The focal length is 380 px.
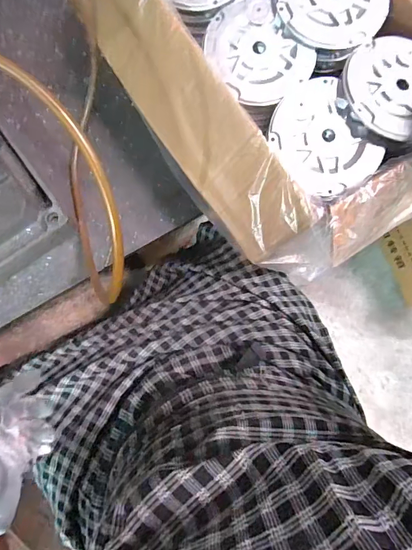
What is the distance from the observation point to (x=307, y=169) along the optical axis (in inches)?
17.68

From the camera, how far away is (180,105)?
1.501 ft

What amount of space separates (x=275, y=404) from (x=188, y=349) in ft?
0.64

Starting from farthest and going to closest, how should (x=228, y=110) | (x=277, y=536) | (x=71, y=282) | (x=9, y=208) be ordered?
(x=71, y=282) > (x=9, y=208) > (x=228, y=110) > (x=277, y=536)

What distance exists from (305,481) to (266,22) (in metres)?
0.49

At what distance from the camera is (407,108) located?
16.70 inches

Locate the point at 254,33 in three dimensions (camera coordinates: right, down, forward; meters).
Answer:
(0.060, -0.295, 0.454)

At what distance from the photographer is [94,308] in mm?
973

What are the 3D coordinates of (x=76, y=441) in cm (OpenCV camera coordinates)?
(-17.0, 22.0, 52.2)

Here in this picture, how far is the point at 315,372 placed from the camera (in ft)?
1.63

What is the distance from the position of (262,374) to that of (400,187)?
27.7cm

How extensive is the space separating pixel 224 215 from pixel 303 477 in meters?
0.33

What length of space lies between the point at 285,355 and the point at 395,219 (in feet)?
0.76

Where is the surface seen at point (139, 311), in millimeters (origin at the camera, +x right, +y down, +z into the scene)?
(-108, 58, 630)

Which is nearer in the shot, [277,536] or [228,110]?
[277,536]

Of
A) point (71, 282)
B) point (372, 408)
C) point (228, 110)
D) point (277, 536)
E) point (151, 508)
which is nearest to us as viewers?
point (277, 536)

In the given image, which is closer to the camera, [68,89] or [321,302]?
[68,89]

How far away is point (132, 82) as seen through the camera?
0.49 meters

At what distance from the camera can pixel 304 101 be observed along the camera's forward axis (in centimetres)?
44.1

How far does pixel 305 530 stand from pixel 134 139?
57.5cm

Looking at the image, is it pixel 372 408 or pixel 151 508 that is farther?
pixel 372 408

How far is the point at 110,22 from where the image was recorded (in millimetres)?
486

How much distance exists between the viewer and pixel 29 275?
0.61 m
